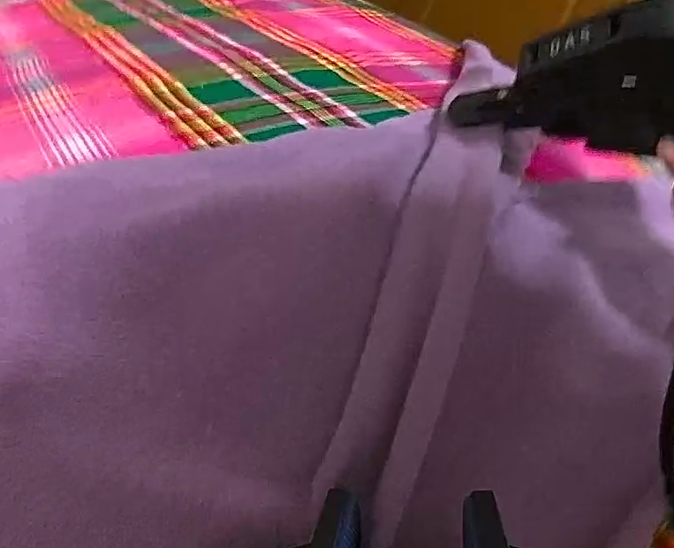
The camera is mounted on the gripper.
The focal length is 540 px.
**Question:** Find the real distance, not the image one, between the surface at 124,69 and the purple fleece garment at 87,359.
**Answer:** Around 0.267 meters

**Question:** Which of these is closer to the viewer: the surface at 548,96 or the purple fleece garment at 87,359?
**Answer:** The purple fleece garment at 87,359

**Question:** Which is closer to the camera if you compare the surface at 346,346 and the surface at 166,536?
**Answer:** The surface at 166,536

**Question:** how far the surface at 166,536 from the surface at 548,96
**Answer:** Around 0.191 meters

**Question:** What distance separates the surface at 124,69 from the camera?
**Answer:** Around 0.328 meters

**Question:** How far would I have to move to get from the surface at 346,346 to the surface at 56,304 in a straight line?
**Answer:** Around 0.084 meters

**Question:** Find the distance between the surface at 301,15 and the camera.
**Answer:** Around 0.475 meters

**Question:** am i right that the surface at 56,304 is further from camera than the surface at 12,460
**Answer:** Yes

